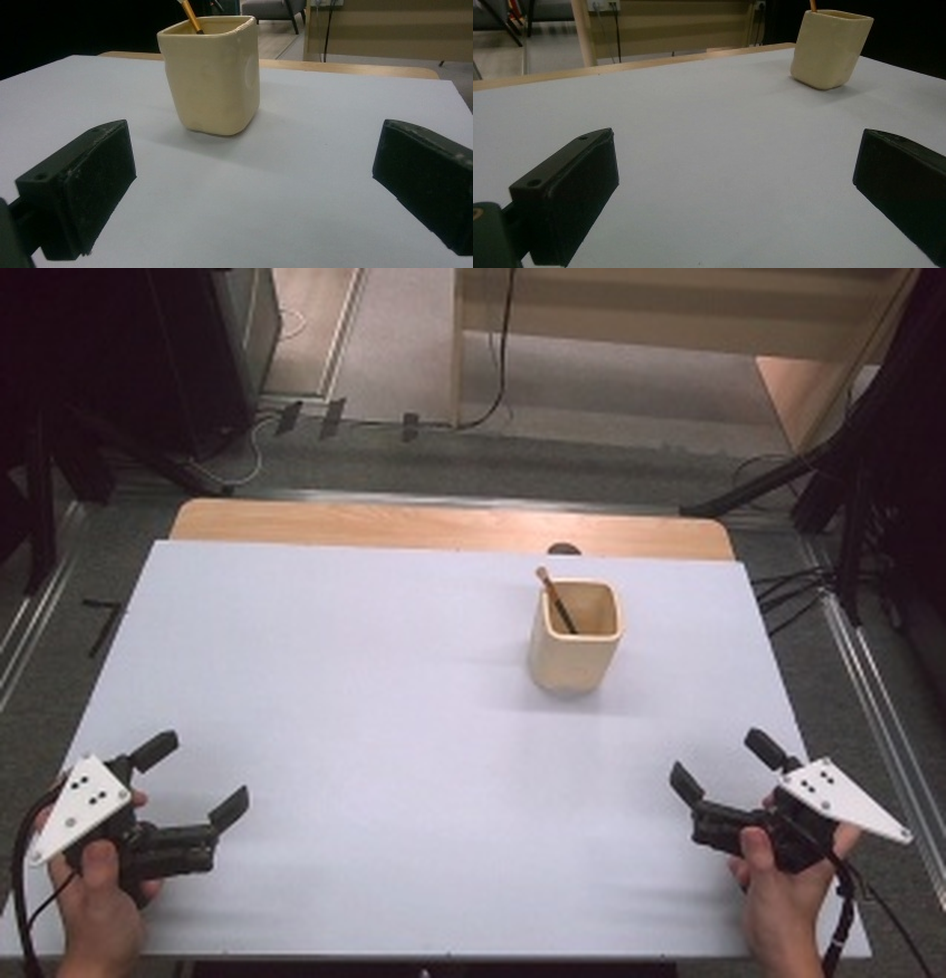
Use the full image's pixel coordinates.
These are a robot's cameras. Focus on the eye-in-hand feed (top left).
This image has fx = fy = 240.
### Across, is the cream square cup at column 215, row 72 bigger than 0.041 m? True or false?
true

